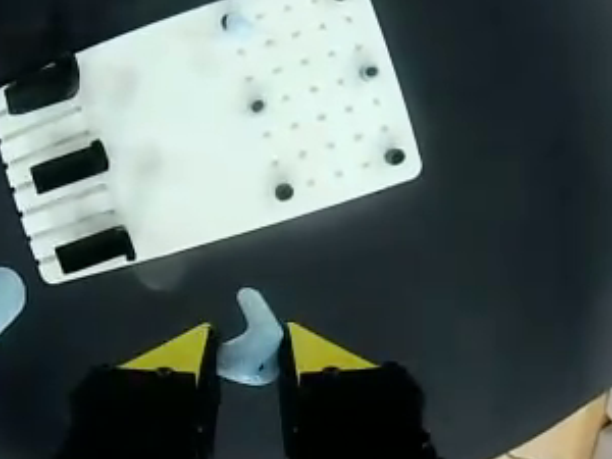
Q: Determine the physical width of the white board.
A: 6.2 in.
